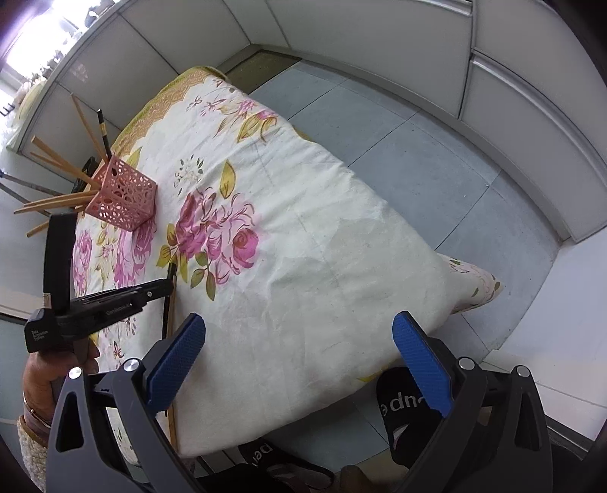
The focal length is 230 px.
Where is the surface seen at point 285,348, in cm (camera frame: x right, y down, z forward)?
(-1.2, 8.1, 18.1)

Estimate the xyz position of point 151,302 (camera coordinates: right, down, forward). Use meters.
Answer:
(-0.190, 0.066, 0.253)

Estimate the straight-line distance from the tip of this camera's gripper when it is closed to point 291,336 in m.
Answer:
0.06

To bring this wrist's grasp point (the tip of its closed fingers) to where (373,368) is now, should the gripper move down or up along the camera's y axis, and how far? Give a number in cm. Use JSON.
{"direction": "down", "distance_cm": 5.4}

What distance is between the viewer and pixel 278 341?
0.18 meters

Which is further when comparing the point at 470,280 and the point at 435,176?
the point at 435,176

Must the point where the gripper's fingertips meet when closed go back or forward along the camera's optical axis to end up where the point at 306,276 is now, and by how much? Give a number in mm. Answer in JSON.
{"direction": "forward", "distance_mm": 62}

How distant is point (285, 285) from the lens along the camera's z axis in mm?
196

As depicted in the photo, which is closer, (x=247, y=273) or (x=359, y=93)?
(x=247, y=273)

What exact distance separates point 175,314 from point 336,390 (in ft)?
0.63

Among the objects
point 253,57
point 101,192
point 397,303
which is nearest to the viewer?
point 397,303

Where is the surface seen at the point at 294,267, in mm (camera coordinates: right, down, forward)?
(-4, 14, 198)

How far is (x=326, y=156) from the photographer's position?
0.718ft

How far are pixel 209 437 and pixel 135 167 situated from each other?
1.597ft

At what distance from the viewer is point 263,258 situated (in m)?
0.21

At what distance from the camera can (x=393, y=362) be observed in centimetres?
15.9

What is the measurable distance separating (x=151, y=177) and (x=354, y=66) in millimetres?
664

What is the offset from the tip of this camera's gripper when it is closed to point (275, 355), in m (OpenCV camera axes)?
(-0.021, 0.051, 0.053)

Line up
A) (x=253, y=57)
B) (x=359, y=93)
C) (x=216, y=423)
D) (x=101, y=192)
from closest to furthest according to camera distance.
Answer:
(x=216, y=423), (x=101, y=192), (x=359, y=93), (x=253, y=57)

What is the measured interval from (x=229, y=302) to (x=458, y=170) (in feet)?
1.91

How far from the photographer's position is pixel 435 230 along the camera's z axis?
454 millimetres

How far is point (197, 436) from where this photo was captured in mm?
182

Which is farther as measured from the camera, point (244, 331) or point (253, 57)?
point (253, 57)

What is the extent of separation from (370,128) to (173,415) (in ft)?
2.46

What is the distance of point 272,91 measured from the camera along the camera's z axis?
76.3 centimetres

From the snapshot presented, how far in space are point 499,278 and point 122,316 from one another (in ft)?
2.09

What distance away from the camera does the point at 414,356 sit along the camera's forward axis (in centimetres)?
8.4
